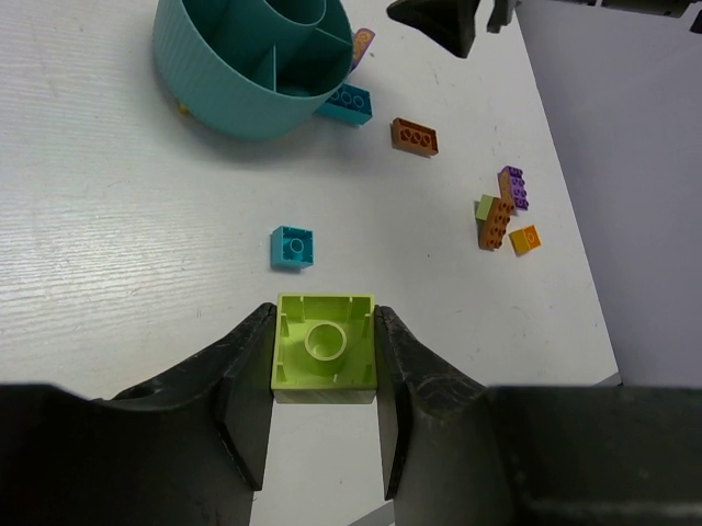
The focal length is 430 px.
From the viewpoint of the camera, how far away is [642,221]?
0.693 metres

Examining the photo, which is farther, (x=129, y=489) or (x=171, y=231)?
(x=171, y=231)

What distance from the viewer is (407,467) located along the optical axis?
0.225 ft

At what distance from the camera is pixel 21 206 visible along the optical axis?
28.7 centimetres

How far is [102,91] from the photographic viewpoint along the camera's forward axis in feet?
1.091

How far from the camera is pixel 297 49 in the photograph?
0.336 metres

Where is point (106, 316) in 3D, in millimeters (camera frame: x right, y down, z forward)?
(-167, 35, 302)

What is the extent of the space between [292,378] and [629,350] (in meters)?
0.780

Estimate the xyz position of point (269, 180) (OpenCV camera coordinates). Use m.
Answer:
(-0.069, -0.081, 0.401)

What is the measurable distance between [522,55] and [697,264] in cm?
44.2

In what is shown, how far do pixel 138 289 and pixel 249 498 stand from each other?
0.832 ft

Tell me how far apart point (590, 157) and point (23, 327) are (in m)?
0.827

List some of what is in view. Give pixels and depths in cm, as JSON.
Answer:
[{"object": "lime green lego", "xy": [325, 356], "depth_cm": 13.5}]

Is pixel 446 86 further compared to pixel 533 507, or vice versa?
pixel 446 86

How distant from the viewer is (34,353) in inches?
10.79

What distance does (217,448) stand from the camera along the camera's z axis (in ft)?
0.251

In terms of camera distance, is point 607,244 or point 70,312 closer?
point 70,312

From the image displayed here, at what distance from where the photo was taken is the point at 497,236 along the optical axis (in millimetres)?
556
